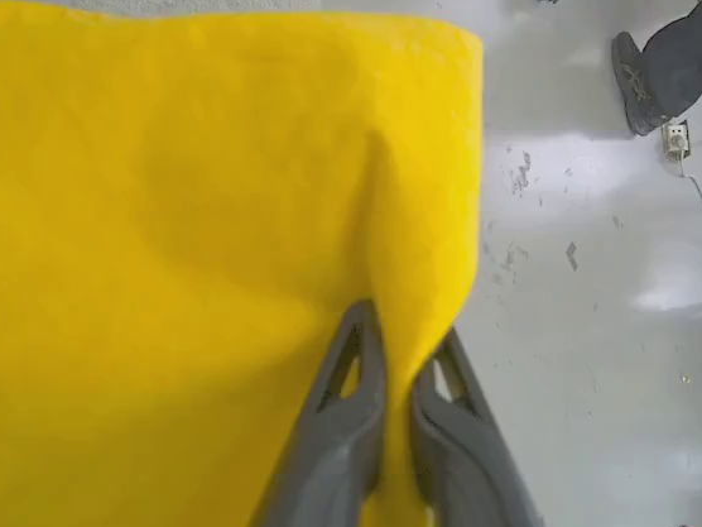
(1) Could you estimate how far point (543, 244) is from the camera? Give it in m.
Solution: 1.213 m
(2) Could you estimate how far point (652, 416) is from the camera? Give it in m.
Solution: 1.463 m
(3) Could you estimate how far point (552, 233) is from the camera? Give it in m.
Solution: 1.238 m
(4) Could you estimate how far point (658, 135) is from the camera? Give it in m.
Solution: 1.675 m
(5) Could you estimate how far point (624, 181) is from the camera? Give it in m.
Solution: 1.493 m
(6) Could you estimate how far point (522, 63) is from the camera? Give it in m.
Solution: 1.224 m
